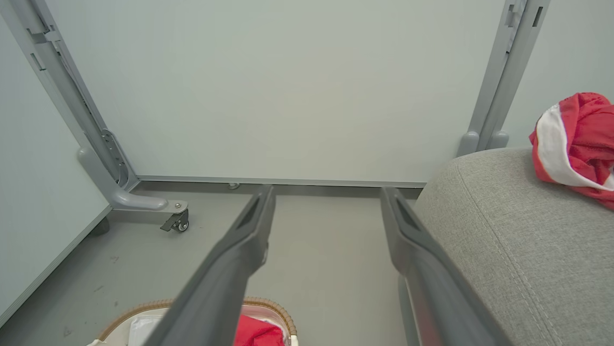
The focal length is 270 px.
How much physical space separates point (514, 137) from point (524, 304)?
554mm

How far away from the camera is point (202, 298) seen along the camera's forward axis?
66 mm

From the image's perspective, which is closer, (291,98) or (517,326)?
(517,326)

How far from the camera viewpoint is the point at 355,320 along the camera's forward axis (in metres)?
0.521

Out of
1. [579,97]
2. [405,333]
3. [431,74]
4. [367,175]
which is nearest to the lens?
[579,97]

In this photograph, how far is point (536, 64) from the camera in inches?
20.45

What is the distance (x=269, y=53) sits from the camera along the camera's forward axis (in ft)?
1.919

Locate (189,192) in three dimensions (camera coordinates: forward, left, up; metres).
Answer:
(0.898, 0.389, -0.065)

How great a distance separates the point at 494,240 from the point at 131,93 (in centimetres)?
81.8

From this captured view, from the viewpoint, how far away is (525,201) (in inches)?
10.79

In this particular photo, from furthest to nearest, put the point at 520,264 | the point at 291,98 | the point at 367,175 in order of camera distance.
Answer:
1. the point at 367,175
2. the point at 291,98
3. the point at 520,264

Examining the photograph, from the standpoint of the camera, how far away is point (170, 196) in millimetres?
892

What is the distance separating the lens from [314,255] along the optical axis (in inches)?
25.74

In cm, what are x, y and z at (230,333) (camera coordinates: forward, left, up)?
(7.0, 2.0, -4.2)

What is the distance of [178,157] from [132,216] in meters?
0.229

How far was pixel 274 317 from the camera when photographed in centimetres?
40.7

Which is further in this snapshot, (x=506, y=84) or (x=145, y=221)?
(x=145, y=221)

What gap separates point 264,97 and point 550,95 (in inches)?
25.51

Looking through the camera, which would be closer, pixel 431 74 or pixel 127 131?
pixel 431 74

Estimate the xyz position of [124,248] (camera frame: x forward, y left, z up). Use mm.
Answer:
(727, 495, -204)

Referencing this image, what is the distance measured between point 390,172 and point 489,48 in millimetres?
358

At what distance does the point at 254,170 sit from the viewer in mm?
782

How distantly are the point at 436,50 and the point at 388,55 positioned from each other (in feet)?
0.326
